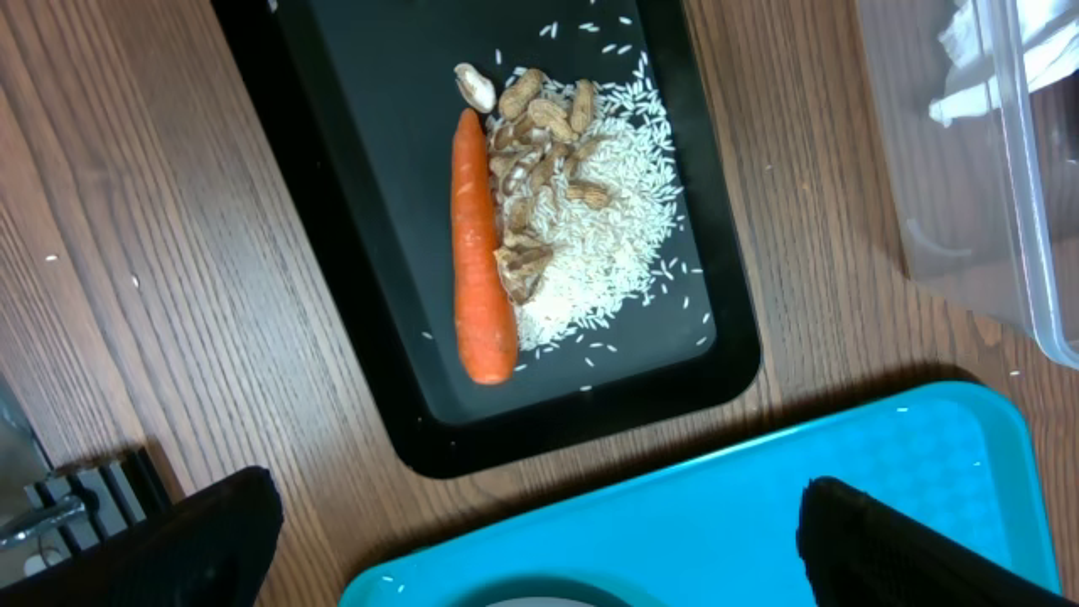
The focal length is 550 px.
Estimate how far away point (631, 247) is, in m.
0.282
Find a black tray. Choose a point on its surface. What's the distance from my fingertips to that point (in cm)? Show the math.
Where the fingertips would meet: at (537, 499), depth ≈ 9.5 cm
Black tray: at (339, 58), depth ≈ 26.7 cm
Ahead = object depth - fingertip depth = 26.7 - 9.5 = 17.2 cm
Right of the fingertips ≈ -9.8 cm
Down from the fingertips ≈ -15.5 cm
Distance = √(ahead² + right² + down²) = √(17.2² + (-9.8)² + (-15.5)²) = 25.1 cm
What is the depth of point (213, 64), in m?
0.270
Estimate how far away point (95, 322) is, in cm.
30.2
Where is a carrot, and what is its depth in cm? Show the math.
Location: (484, 319)
Edges: (460, 120), (493, 382)
Span in pixels = √((493 - 460)² + (382 - 120)²) = 264 px
Physical span ≈ 12.9 cm
Distance = focal length · physical span / span in pixels = 550 · 12.9 / 264 = 26.9 cm
